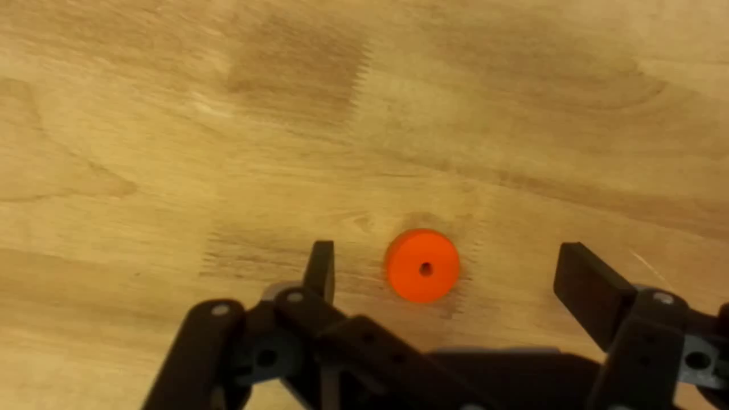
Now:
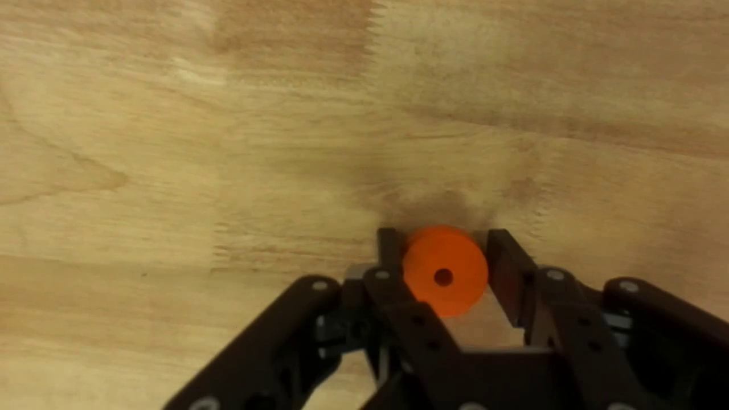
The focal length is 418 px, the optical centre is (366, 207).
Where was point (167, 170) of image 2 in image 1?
[172, 183]
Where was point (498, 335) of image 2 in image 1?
[439, 345]
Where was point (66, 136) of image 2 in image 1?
[86, 147]
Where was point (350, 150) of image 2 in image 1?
[330, 180]
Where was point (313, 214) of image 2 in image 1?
[294, 231]
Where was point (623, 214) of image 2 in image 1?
[539, 249]
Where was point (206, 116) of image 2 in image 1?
[213, 141]
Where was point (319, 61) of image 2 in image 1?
[312, 107]
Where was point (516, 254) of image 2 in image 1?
on the gripper
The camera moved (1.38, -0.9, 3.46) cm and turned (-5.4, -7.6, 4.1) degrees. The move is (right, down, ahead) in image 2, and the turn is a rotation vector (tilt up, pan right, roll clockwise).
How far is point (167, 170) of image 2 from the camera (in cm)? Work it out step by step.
In image 1: (172, 183)
Lens distortion: small
Corrected for the turn = (172, 183) rotated by (5.4, 7.6, -4.1) degrees = (232, 157)
Shift in x = 232 - 167 = 65 px
Pixels from centre = 232 - 366 = -134 px
Depth = (focal length × move right - pixels from centre × move ahead) / shift = (418 × 1.38 - (-134) × 3.46) / 65 = (576.84 - (-463.64)) / 65 = 1040.48 / 65 = 16.0 cm
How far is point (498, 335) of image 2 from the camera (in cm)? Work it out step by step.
In image 1: (439, 345)
Lens distortion: small
Corrected for the turn = (439, 345) rotated by (5.4, 7.6, -4.1) degrees = (504, 299)
Shift in y = 299 - 335 = -36 px
Pixels from centre = 299 - 207 = 92 px
Depth = (focal length × move down - pixels from centre × move ahead) / shift = (418 × (-0.9) - 92 × 3.46) / (-36) = (-376.2 - 318.32) / (-36) = -694.52 / (-36) = 19.3 cm
